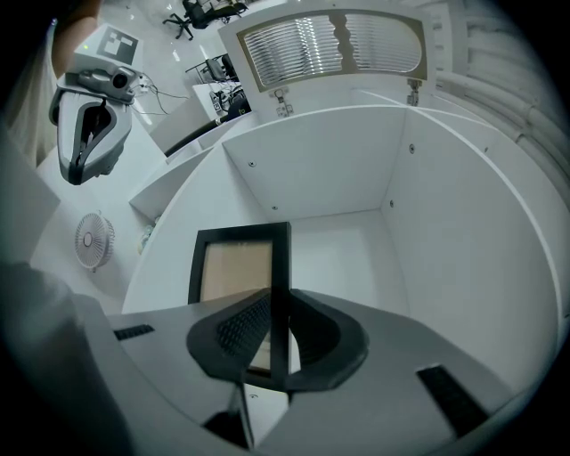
I'd like the distance from the camera to the shelf floor at pixel 346,258.
Somewhere near 27.1 cm.
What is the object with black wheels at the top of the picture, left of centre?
It is a black office chair.
What's the depth of point 378,271 in this frame?
Roughly 23.4 cm.
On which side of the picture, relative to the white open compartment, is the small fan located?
To the left of it
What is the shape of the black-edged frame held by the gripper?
Rectangular
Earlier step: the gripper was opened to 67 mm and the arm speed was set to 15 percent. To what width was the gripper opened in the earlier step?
67 mm
